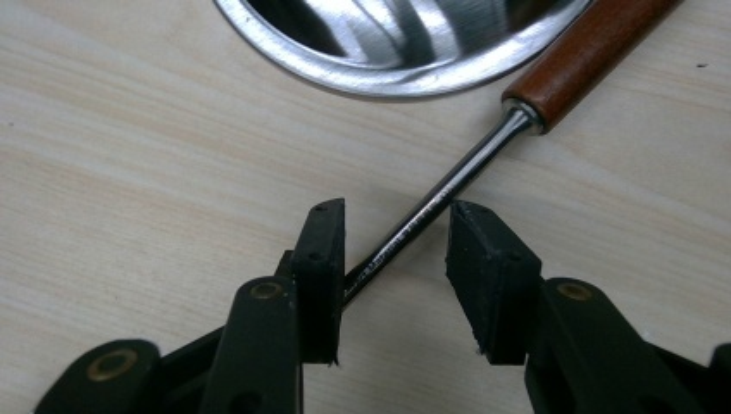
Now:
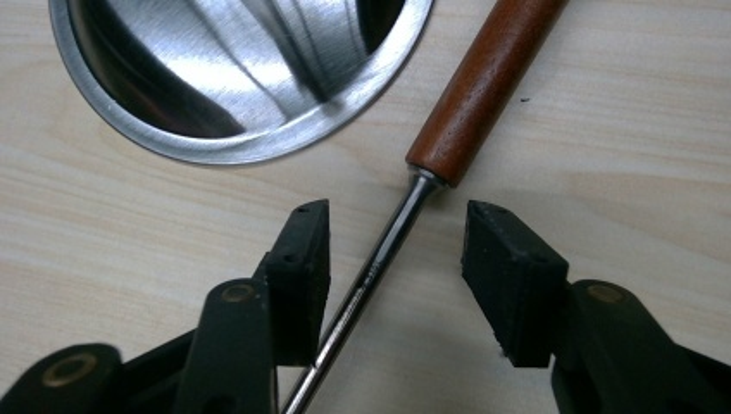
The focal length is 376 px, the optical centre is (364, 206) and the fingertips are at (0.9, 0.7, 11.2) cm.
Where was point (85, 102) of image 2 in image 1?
[214, 8]
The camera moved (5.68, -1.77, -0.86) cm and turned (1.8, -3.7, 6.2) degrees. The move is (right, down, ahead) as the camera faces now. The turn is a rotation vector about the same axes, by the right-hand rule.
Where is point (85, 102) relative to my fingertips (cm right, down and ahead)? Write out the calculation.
In image 1: (214, 8)
Lens distortion: small
With the camera's turn undone = (214, 8) rotated by (-1.8, 3.7, -6.2) degrees = (225, 43)
Disparity in x = 225 - 85 = 140 px
Pixels from centre = 225 - 364 = -139 px
Depth = (focal length × move right - pixels from centre × move ahead) / disparity = (376 × 5.68 - (-139) × (-0.86)) / 140 = (2135.68 - 119.54) / 140 = 2016.14 / 140 = 14.4 cm
Right of the camera = (x - centre x) × depth / focal length = (85 - 364) × 14.4 / 376 = -10.7 cm
Down from the camera = (y - centre y) × depth / focal length = (102 - 206) × 14.4 / 376 = -4.0 cm
Offset = (right, down, depth) - fingertips = (-10.7, -4.0, 14.4) - (0.9, 0.7, 11.2) = (-11.6, -4.7, 3.2) cm
Between the fingers? no
